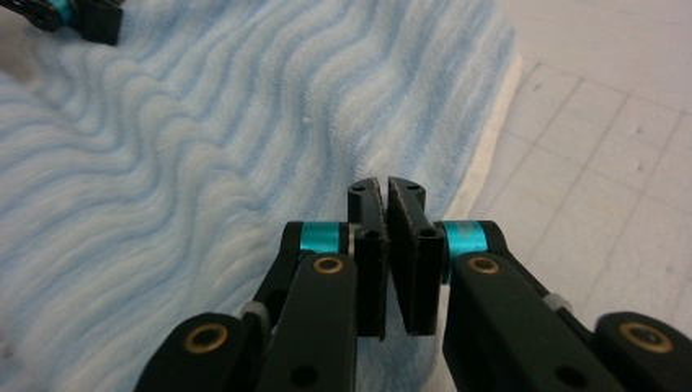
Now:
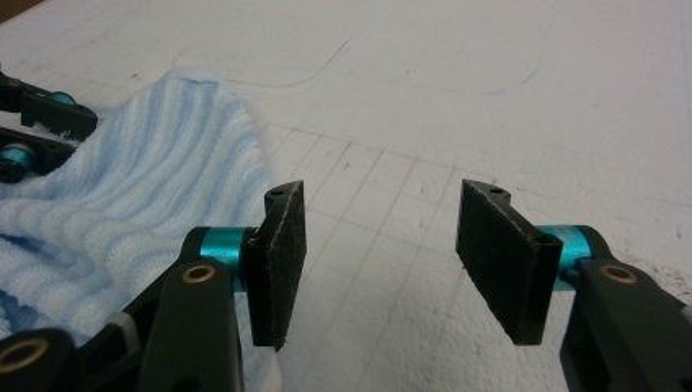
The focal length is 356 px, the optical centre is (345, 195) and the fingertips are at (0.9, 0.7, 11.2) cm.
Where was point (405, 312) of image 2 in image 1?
[628, 261]
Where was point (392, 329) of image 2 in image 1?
[612, 276]
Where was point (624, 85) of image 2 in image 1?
out of view
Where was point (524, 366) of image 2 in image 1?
out of view
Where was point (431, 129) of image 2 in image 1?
[648, 64]
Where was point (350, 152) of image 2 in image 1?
[540, 73]
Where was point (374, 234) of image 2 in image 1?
[580, 167]
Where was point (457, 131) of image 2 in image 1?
[685, 71]
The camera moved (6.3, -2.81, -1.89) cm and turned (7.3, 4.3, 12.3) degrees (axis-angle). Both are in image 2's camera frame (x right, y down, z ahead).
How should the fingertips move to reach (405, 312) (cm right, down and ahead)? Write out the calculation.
Same point in image 1: (628, 261)
Lens distortion: small
Corrected for the turn = (628, 261) rotated by (-7.3, -4.3, -12.3) degrees = (604, 246)
Parallax in x = 604 − 405 = 199 px
Pixels from centre = 604 − 345 = 259 px
Depth = (focal length × move right − pixels from centre × move ahead) / parallax = (356 × 6.3 − 259 × (-1.89)) / 199 = (2242.8 − (-489.51)) / 199 = 2732.31 / 199 = 13.7 cm
Right of the camera = (x − centre x) × depth / focal length = (405 − 345) × 13.7 / 356 = 2.3 cm
Down from the camera = (y − centre y) × depth / focal length = (312 − 195) × 13.7 / 356 = 4.5 cm
From the fingertips = (right, down, depth) − fingertips = (2.3, 4.5, 13.7) − (0.9, 0.7, 11.2) = (1.4, 3.8, 2.5) cm
Would the fingertips close on that exact spot? no
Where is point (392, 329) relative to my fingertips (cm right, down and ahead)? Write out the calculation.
Same point in image 1: (612, 276)
Lens distortion: small
Corrected for the turn = (612, 276) rotated by (-7.3, -4.3, -12.3) degrees = (594, 264)
Parallax in x = 594 − 392 = 202 px
Pixels from centre = 594 − 345 = 249 px
Depth = (focal length × move right − pixels from centre × move ahead) / parallax = (356 × 6.3 − 249 × (-1.89)) / 202 = (2242.8 − (-470.61)) / 202 = 2713.41 / 202 = 13.4 cm
Right of the camera = (x − centre x) × depth / focal length = (392 − 345) × 13.4 / 356 = 1.8 cm
Down from the camera = (y − centre y) × depth / focal length = (329 − 195) × 13.4 / 356 = 5.0 cm
From the fingertips = (right, down, depth) − fingertips = (1.8, 5.0, 13.4) − (0.9, 0.7, 11.2) = (0.9, 4.3, 2.2) cm
Would the fingertips close on that exact spot? no
